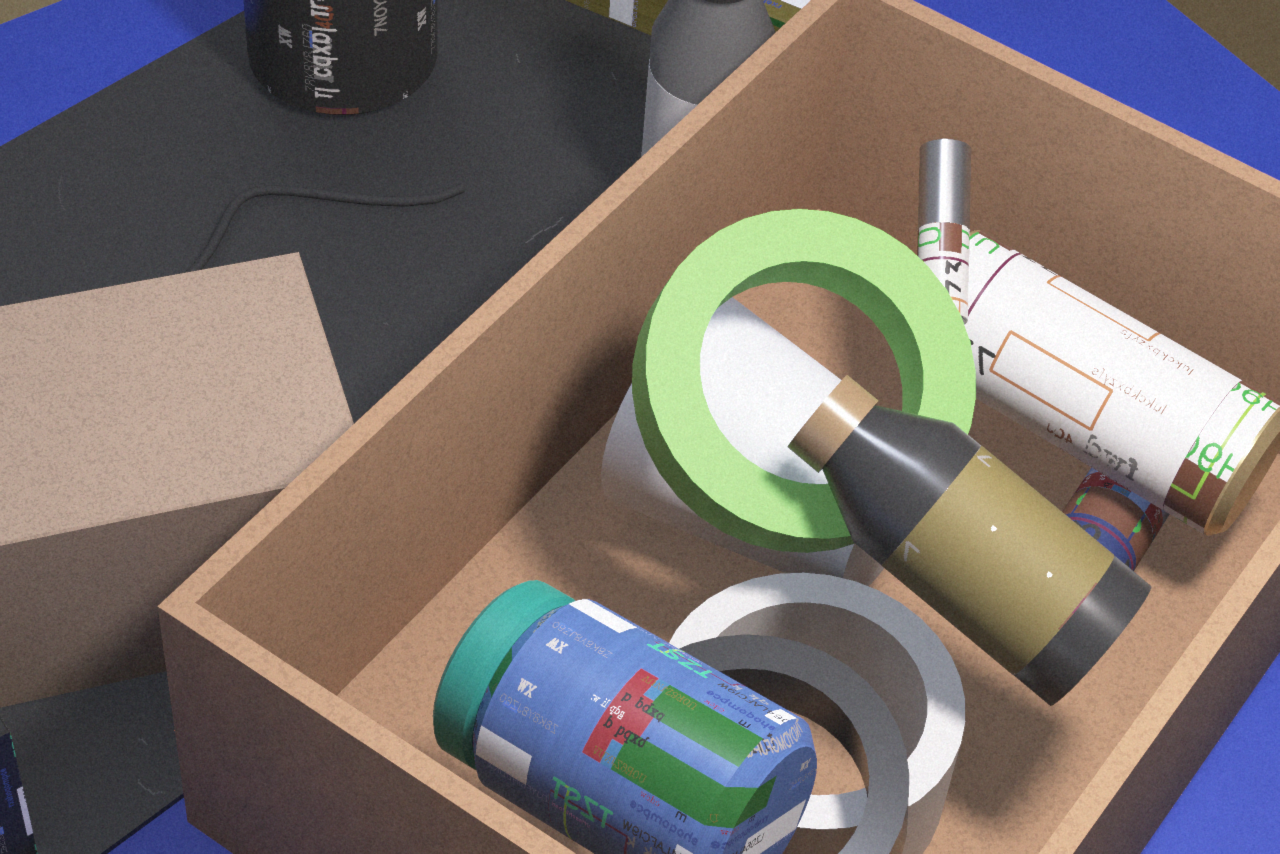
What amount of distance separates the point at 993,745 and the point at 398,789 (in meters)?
0.24

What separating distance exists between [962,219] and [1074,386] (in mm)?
70

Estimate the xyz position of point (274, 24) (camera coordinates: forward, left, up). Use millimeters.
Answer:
(1055, 148, 163)

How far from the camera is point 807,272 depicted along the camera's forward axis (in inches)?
34.62

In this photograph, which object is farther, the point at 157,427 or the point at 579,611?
the point at 157,427

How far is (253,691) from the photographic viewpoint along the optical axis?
30.33 inches

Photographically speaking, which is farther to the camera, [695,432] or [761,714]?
[695,432]

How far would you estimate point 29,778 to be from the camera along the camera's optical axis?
872 mm

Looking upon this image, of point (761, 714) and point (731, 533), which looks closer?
point (761, 714)

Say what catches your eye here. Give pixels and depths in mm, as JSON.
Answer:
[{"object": "can", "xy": [1115, 391], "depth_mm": 902}]

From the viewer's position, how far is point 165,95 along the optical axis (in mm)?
1092

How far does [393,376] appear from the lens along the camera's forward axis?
99.8 cm

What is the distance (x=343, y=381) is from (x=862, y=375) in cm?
19.9

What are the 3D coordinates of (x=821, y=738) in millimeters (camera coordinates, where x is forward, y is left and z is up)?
(898, -62, -107)

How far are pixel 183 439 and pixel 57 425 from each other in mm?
42

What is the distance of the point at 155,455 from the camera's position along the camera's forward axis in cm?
85.3

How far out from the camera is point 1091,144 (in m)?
0.95

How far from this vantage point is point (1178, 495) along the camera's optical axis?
0.90 meters
